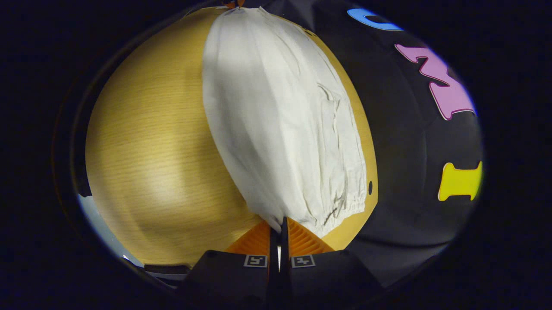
> What distance separates point <236, 196> from the camera? I need it in metres.
0.132 m
> Range to point <308, 81>? I need it in metres.
0.223 m
> How far apart are point <347, 241> and point <194, 156> in real space, point to point? I need it in metres.
0.445 m
> Point <347, 241> — depth? I need it in metres.
0.301 m
> distance from camera to point <164, 140>? I need it in metres.
0.093 m
> Camera distance of point <228, 181>? I need it in metres.
0.129 m
> If you stretched a string from point <164, 165> straight to point <236, 196>, how long would it be? I need it in metres.
0.080 m
